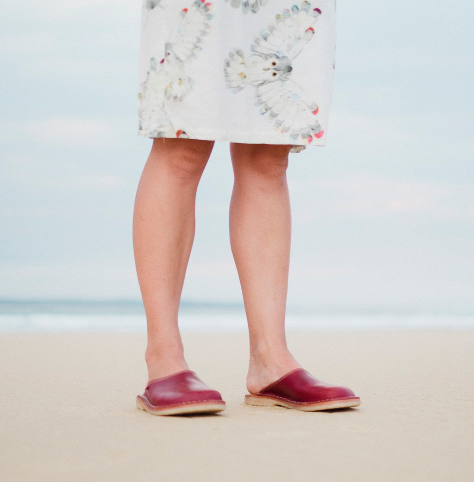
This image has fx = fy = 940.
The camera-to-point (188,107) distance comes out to one hundred seventy-nine centimetres.
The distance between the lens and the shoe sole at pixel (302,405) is one hundred eighty centimetres.
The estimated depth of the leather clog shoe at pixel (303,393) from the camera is one hundred eighty-one centimetres.
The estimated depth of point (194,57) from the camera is one hundred eighty centimetres.
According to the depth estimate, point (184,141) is one hundred eighty-four centimetres from the camera.
